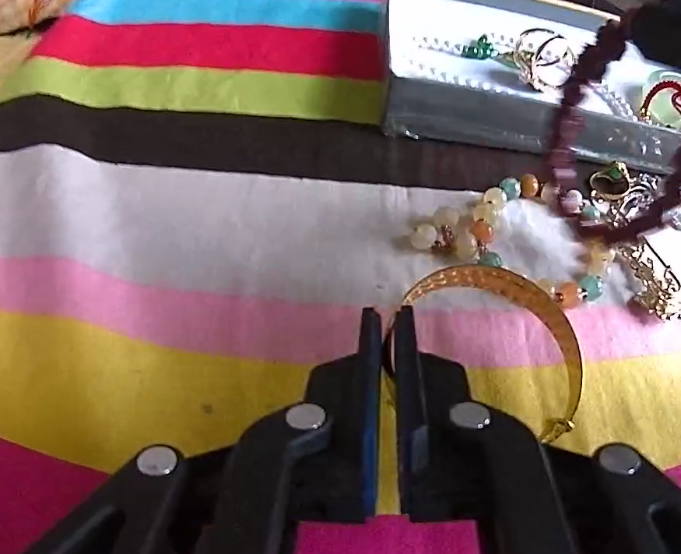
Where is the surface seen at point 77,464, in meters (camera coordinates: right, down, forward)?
(-0.078, 0.058, 0.119)

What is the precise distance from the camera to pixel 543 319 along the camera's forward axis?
0.510ft

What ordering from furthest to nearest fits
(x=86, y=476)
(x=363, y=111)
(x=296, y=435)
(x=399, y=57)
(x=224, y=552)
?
(x=399, y=57)
(x=363, y=111)
(x=86, y=476)
(x=296, y=435)
(x=224, y=552)

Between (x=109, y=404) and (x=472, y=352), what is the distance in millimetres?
118

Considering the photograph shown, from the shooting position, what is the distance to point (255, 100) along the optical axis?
0.771ft

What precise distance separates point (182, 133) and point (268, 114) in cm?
4.4

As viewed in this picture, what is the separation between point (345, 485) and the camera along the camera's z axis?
6.9 centimetres

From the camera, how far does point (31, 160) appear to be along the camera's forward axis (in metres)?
0.190

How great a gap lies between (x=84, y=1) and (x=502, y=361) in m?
0.385

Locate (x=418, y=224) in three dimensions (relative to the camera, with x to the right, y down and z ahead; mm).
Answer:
(31, -21, 189)

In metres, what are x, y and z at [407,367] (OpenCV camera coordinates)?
(0.013, 0.018, 0.095)

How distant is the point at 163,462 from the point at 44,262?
0.129 m

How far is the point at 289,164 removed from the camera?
20.6 cm

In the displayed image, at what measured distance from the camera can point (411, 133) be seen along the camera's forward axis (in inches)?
8.58

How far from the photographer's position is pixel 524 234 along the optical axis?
7.40 inches

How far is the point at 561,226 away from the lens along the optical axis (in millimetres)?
193

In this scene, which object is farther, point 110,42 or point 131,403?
point 110,42

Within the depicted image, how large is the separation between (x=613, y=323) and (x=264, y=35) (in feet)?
0.870

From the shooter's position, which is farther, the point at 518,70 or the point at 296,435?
the point at 518,70

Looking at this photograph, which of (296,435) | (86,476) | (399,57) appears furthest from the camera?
(399,57)

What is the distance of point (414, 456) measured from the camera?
74 millimetres

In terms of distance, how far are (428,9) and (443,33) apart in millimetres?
32

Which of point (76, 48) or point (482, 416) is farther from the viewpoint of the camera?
point (76, 48)
